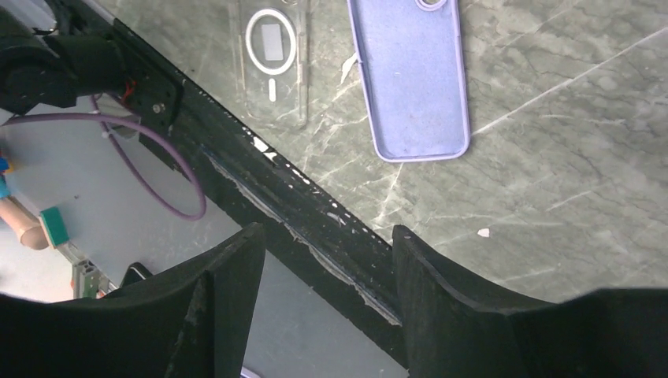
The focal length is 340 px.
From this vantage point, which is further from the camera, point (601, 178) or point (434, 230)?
point (434, 230)

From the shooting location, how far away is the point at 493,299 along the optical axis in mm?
68

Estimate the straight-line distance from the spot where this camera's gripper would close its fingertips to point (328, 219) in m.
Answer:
0.202

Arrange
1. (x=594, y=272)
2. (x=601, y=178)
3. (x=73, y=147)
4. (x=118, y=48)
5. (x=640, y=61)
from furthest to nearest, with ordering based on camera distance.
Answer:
(x=73, y=147) > (x=118, y=48) > (x=594, y=272) > (x=601, y=178) > (x=640, y=61)

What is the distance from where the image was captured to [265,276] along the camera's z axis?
0.431 m

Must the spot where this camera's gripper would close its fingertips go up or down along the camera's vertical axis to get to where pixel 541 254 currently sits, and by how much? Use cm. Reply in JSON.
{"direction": "down", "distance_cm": 3.5}

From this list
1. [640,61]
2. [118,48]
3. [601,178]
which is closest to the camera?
[640,61]

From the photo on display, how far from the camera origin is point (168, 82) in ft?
1.217

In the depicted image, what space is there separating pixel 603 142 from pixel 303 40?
0.236 metres

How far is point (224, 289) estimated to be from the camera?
0.099m

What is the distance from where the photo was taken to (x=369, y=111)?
10.99 inches

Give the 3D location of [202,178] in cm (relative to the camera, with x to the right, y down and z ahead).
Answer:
(-16.7, -1.1, 41.2)

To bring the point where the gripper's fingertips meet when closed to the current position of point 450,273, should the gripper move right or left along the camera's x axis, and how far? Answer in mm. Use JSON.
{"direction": "right", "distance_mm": 35}

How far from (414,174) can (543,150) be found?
0.318 feet

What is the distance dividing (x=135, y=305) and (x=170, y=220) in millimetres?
470

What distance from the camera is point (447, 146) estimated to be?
0.880ft

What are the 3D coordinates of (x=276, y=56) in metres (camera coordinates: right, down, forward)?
(-0.058, -0.119, 0.309)

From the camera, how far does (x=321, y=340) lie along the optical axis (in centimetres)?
43.0

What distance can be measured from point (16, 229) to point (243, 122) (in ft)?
2.146

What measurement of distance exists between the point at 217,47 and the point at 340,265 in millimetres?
255

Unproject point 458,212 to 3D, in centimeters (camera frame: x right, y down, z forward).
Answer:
(9.9, 2.1, 28.7)

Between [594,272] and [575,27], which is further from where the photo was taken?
[594,272]

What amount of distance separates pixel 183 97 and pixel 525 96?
0.338m

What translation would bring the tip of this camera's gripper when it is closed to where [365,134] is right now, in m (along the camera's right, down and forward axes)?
(0.028, -0.065, 0.149)

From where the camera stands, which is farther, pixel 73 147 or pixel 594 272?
pixel 73 147

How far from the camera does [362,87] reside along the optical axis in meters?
0.273

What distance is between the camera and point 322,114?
310 millimetres
